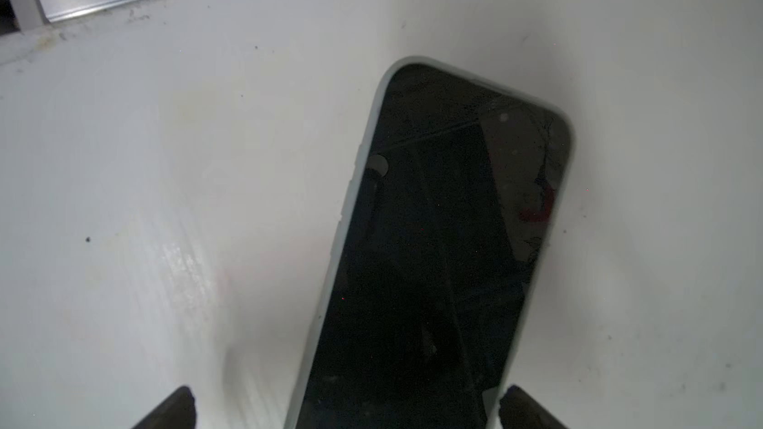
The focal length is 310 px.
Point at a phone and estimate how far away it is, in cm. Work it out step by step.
Pixel: (455, 184)
Edge pixels: (330, 265), (518, 321)
Apparent size = sqrt((518 - 330)^2 + (321 - 265)^2) = 196 px
Real size ≈ 7.1 cm
Depth = focal length * real size / apparent size = 310 * 7.1 / 196 = 11.2 cm
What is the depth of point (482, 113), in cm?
10.7
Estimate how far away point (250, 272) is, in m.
0.11
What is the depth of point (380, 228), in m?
0.10
